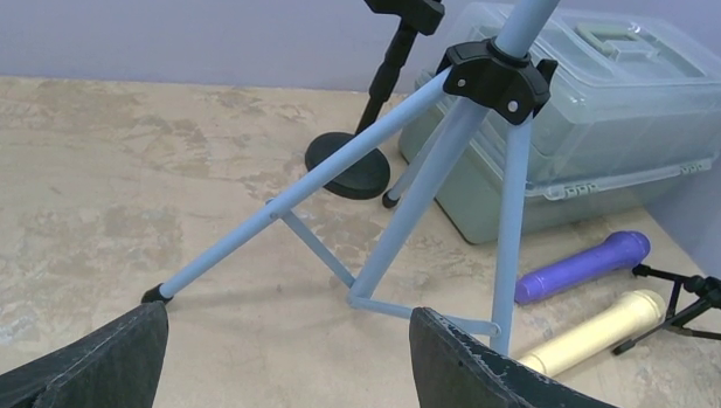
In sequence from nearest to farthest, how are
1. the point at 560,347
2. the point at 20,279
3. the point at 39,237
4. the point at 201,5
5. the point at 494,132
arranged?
the point at 20,279 → the point at 39,237 → the point at 560,347 → the point at 494,132 → the point at 201,5

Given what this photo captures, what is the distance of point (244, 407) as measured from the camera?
38.8cm

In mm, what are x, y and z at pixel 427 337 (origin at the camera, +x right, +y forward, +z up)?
(16, 126, -33)

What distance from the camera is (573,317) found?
598 mm

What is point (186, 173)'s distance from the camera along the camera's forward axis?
1.774 ft

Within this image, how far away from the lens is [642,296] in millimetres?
594

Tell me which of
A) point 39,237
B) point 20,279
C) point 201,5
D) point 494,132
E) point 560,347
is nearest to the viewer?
point 20,279

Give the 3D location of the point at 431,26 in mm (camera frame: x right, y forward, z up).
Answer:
(67, 500, 169)

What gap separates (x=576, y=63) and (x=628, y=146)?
0.382ft

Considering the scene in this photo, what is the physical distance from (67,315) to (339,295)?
24.7 centimetres

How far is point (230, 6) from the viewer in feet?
2.018

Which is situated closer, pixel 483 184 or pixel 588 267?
pixel 483 184

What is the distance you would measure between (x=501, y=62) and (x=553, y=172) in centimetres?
28.5

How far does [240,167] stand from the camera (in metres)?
0.578

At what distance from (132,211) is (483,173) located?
370 millimetres

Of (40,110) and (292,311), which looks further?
(40,110)

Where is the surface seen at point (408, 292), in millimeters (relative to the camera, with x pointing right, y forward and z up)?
(49, 534, -94)

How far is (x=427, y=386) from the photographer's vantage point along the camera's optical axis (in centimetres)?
12.5

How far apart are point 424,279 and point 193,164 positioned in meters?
0.288

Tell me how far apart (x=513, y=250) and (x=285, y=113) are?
425 millimetres

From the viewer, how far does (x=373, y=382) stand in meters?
0.446

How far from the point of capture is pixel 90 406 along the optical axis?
0.088m

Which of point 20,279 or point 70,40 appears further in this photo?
point 70,40
